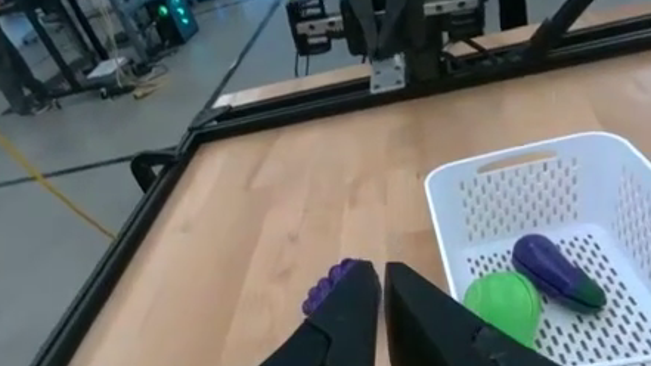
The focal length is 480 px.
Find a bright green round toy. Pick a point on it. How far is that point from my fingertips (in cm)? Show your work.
Where the fingertips would meet: pixel (383, 287), depth ~ 11.0 cm
Bright green round toy: pixel (501, 300), depth ~ 30.9 cm
Forward = object depth - fingertip depth = 30.9 - 11.0 = 19.9 cm
Right of the fingertips ~ 9.5 cm
Down from the fingertips ~ 4.4 cm
Total distance = sqrt(forward**2 + right**2 + down**2) = sqrt(19.9**2 + 9.5**2 + 4.4**2) = 22.5 cm
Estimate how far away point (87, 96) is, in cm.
386.7
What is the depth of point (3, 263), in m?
2.190
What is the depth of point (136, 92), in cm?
351.2
